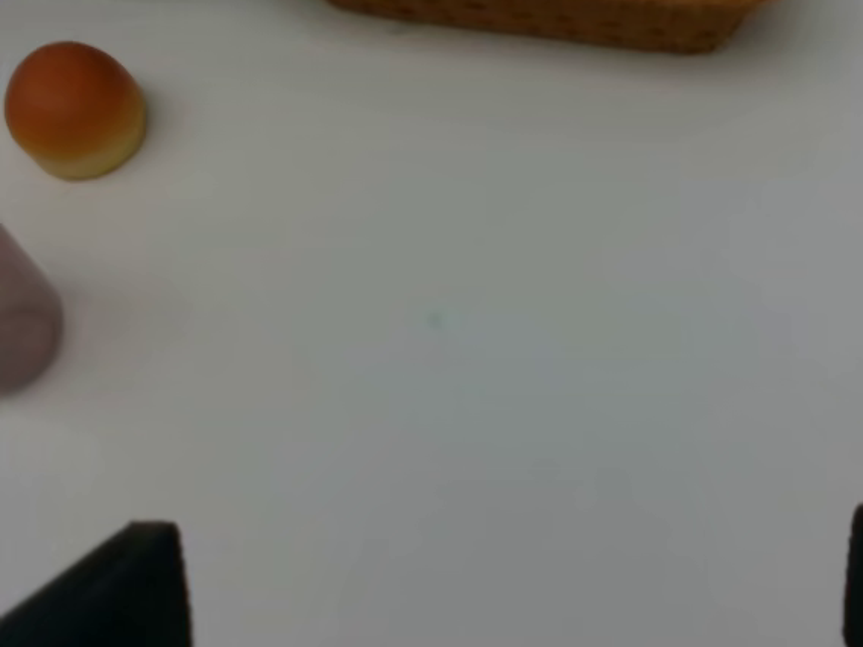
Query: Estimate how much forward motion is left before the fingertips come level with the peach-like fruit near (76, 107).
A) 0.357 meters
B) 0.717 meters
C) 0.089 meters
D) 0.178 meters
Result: A) 0.357 meters
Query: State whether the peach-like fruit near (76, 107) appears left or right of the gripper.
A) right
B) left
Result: B) left
